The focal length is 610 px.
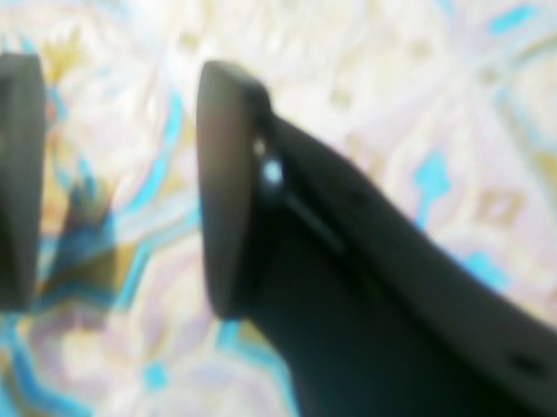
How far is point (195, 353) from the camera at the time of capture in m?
0.185

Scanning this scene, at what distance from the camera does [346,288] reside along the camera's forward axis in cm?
7.7

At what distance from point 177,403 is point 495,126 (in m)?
0.133

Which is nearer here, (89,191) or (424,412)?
(424,412)

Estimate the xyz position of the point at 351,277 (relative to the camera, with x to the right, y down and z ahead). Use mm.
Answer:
(7, 8, 75)

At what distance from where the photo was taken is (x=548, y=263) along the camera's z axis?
21.7 centimetres

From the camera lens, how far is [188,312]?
0.186 metres

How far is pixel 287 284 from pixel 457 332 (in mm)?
29

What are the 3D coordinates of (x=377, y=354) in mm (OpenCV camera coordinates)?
(10, 15, 73)

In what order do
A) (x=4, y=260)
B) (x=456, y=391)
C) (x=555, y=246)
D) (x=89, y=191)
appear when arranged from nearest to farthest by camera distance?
(x=456, y=391), (x=4, y=260), (x=89, y=191), (x=555, y=246)

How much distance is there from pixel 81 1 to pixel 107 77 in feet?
0.092

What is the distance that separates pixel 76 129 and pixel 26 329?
63 millimetres

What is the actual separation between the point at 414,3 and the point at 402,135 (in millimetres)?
46

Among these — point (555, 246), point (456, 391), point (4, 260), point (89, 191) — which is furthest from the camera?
point (555, 246)

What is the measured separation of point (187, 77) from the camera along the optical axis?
7.61 inches

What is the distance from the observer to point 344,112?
0.206 meters

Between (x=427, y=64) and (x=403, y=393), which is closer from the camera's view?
(x=403, y=393)

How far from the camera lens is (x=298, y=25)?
205 mm

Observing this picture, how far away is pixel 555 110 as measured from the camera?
0.736 ft

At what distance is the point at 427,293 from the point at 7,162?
5.5cm

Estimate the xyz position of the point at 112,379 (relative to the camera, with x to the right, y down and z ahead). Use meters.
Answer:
(-0.049, 0.050, 0.178)

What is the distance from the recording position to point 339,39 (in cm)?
20.8

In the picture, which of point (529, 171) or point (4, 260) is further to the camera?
point (529, 171)
